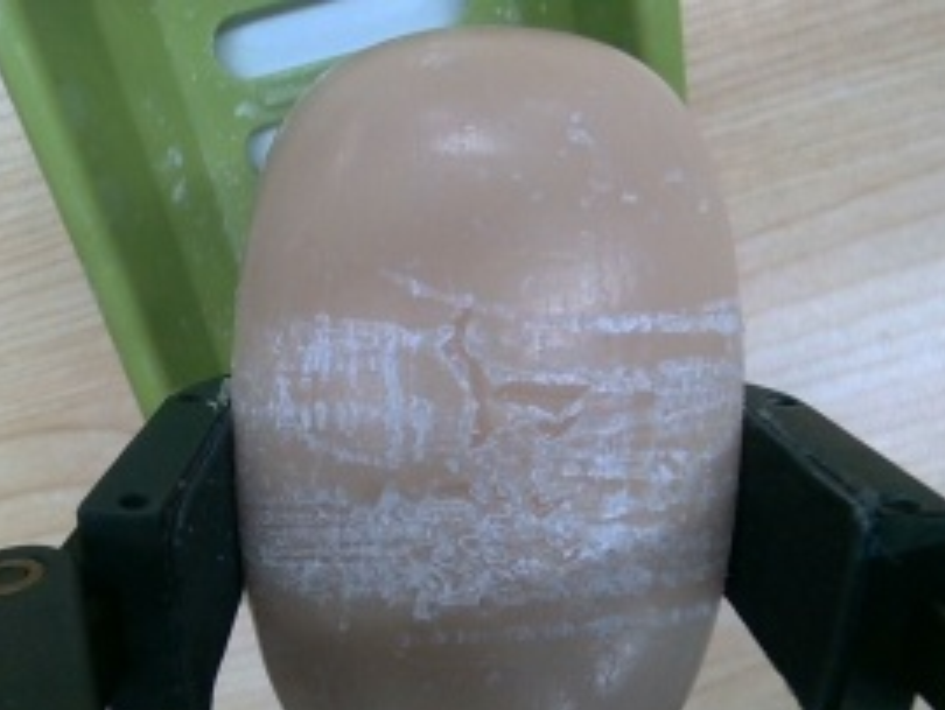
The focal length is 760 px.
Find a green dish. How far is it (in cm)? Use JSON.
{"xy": [138, 110], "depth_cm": 13.0}
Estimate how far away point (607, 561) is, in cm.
8.2
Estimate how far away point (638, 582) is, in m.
0.083
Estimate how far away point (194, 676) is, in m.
0.076
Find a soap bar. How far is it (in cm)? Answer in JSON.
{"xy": [488, 382], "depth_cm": 7.5}
